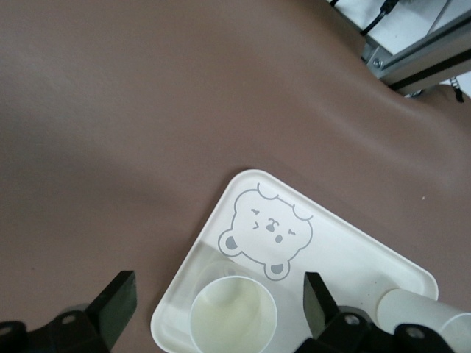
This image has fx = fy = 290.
### Sideways adjustment for the cup near column 401, row 307? (in cm) Format: JSON Use signs: + is left.
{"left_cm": -20}

### Sideways adjustment for the tray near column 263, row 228? (in cm) Format: JSON Count left as positive.
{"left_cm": -4}

### How far ahead of the fingertips, along the gripper's axis, is the cup near column 401, row 307? (in cm) Format: JSON
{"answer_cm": 16}

### Please estimate how far the tray lies ahead of the gripper tips along its pointing axis. (in cm) Format: JSON
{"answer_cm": 17}

### Teleop check: in the wrist view, should I jog up or down to line up with the cup near column 401, row 307, and how far? (in cm) Format: JSON Use signs: + is down.
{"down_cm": 10}

